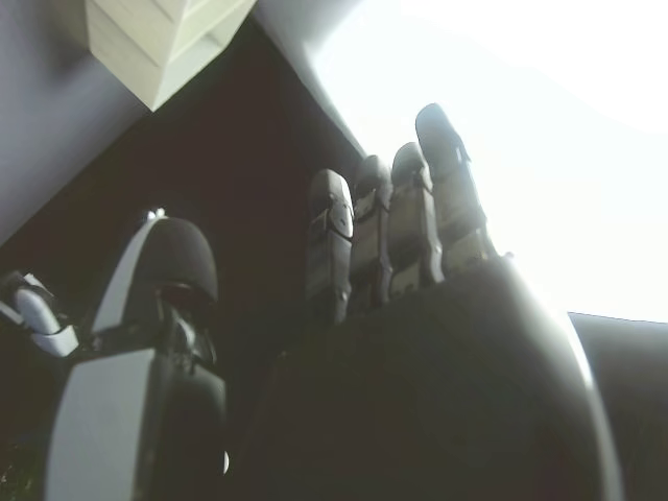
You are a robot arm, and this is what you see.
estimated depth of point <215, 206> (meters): 0.83
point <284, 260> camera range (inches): 34
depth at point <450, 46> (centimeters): 49
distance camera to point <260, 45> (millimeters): 739
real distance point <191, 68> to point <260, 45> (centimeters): 43
